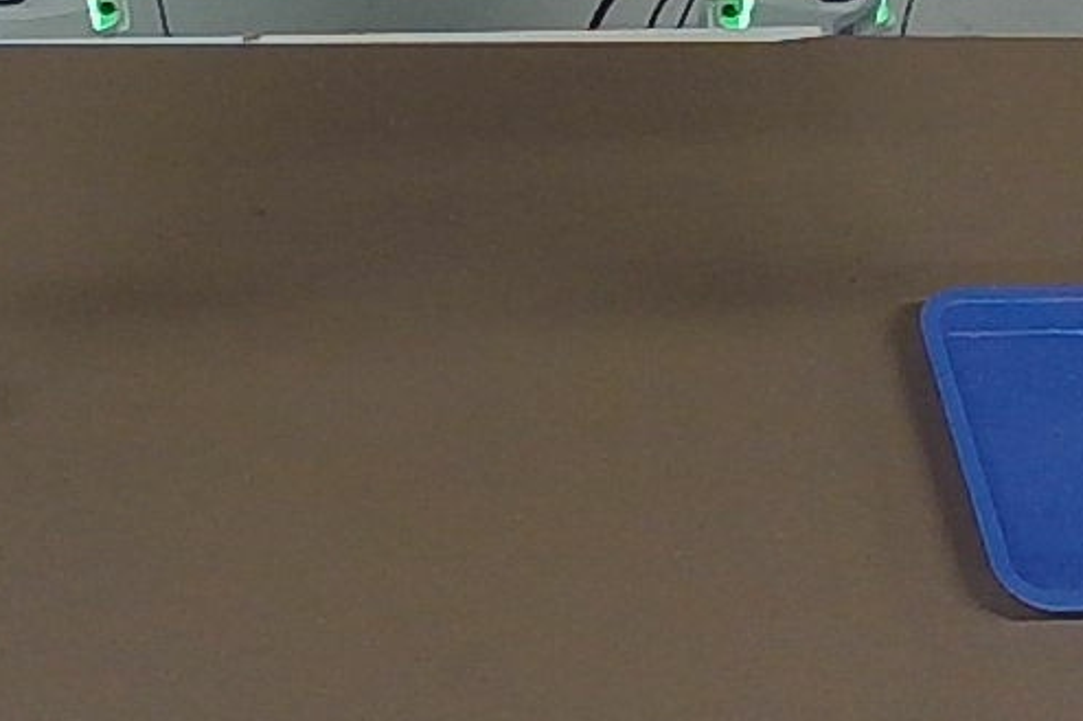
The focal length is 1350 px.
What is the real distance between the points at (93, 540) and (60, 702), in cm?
11.7
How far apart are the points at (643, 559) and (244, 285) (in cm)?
38.1
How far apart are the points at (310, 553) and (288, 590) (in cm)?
3.2
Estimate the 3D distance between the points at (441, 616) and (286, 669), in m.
0.111
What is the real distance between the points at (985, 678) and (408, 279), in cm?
51.0
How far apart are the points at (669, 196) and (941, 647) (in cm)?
42.2
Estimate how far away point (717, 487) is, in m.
0.985
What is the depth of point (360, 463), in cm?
99.0
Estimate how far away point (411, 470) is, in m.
0.990
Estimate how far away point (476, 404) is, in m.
1.021
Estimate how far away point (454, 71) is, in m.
1.228
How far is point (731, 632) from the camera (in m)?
0.921
